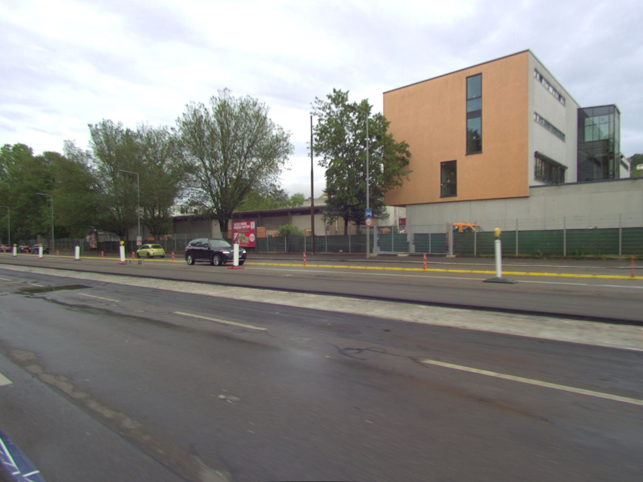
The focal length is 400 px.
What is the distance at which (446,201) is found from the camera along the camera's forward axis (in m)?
32.6

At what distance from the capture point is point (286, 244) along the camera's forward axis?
123ft

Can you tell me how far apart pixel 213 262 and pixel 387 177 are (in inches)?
586

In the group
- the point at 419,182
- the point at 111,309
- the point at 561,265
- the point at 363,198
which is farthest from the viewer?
the point at 419,182

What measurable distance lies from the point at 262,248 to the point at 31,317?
101 feet

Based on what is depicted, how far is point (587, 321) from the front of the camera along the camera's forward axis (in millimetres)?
7007

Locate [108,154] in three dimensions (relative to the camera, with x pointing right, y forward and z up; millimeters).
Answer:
(-30863, 57556, 12164)

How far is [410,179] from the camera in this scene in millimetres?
34852

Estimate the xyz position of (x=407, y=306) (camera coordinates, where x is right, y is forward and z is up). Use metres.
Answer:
(1.92, 9.00, -1.43)

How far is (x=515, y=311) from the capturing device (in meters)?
7.87

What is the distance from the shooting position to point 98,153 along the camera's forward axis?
55.4 m

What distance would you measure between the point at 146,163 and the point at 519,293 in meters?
62.0

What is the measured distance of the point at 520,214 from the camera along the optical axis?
29038mm

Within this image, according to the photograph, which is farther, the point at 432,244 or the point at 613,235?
the point at 432,244

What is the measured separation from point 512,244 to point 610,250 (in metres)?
4.82

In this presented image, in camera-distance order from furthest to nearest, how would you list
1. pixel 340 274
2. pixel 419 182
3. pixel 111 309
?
pixel 419 182
pixel 340 274
pixel 111 309

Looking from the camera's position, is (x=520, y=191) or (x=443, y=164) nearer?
(x=520, y=191)

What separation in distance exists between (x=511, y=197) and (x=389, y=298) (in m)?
23.4

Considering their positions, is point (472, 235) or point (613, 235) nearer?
point (613, 235)

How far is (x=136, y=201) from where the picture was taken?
50054 mm

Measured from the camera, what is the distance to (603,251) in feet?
70.5

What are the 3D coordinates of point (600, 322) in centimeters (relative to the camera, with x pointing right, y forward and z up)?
(464, 674, -133)

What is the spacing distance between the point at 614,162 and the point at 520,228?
58.0 feet
